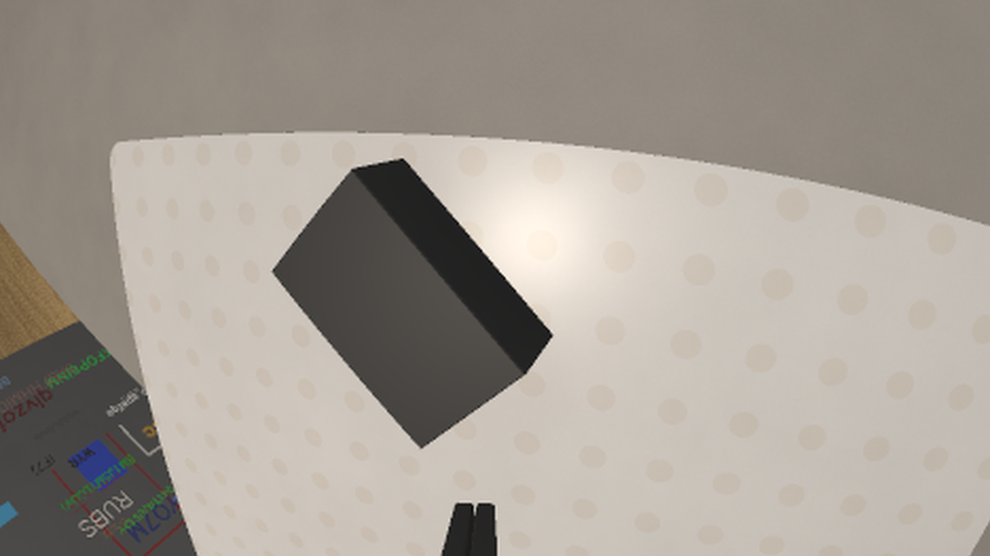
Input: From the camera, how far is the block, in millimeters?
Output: 151 mm
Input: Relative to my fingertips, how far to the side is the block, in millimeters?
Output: left by 21 mm
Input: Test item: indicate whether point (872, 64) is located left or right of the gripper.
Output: right
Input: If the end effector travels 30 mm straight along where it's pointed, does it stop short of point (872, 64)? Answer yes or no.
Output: yes
